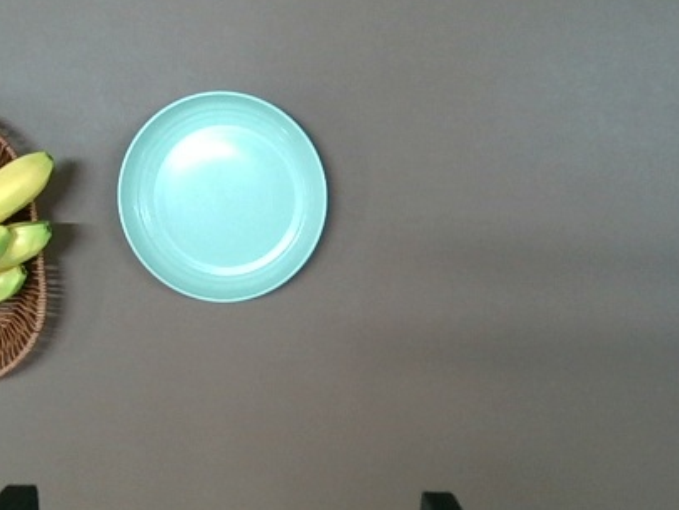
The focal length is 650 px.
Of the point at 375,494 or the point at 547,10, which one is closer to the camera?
the point at 547,10

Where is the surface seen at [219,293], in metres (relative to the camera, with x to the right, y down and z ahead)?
(-0.117, 0.038, 0.625)

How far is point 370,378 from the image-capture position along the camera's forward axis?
66.7 cm

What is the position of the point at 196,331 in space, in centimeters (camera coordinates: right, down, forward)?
(-14.7, 7.9, 64.9)

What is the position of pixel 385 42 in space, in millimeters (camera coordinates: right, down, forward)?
(41, -197, 619)

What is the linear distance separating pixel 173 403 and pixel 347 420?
0.183 metres

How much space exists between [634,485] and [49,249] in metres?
0.655

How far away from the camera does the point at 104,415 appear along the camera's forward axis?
65.7 centimetres

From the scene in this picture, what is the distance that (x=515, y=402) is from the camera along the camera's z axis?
0.681m

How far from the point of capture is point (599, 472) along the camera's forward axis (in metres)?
0.698

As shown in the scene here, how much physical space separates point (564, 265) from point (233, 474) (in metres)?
0.401

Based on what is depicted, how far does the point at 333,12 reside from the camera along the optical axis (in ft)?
2.009

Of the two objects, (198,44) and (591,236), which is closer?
(198,44)

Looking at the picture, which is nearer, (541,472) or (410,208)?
(410,208)

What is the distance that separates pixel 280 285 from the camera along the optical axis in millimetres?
647

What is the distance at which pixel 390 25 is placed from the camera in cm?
61.8

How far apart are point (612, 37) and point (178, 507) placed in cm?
63.8

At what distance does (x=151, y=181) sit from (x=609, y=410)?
0.518 metres

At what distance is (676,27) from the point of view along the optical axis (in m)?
0.636

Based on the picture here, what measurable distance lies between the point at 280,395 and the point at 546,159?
0.350 meters

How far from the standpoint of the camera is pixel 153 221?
2.032 ft
